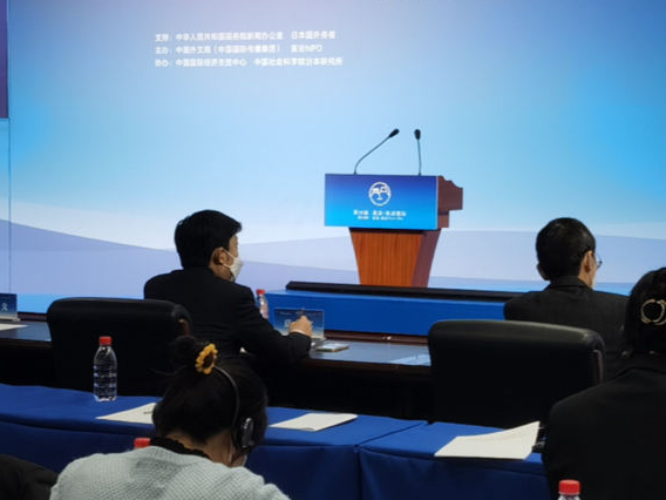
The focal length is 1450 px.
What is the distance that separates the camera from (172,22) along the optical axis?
316 inches

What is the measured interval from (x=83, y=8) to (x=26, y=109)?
0.69 m

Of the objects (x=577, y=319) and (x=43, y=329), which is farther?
(x=43, y=329)

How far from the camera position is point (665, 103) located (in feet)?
23.0

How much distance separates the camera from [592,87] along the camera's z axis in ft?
23.5

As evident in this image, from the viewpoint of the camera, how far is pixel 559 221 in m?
4.14

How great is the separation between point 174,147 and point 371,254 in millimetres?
1573

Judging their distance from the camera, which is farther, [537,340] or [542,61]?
[542,61]

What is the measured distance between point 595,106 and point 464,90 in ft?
2.20

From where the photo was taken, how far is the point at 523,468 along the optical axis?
3.08m

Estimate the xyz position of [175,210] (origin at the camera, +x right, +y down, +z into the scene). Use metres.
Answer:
(-0.89, -0.22, 8.11)

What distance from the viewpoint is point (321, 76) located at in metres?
7.68

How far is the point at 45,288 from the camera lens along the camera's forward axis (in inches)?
331

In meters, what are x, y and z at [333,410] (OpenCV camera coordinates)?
(0.00, 0.54, 4.92)

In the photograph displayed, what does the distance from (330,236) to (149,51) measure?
148 centimetres

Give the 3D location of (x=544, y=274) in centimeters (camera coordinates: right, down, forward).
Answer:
(61, 7, 419)

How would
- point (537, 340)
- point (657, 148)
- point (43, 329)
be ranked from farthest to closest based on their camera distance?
point (657, 148) > point (43, 329) > point (537, 340)

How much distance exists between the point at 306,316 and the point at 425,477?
172 cm

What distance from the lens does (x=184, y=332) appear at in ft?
13.5

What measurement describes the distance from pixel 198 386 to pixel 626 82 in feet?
17.3

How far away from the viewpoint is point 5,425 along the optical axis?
3659 millimetres

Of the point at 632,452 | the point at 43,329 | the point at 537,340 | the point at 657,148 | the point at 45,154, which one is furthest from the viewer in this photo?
the point at 45,154

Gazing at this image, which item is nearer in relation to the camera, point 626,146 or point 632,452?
point 632,452
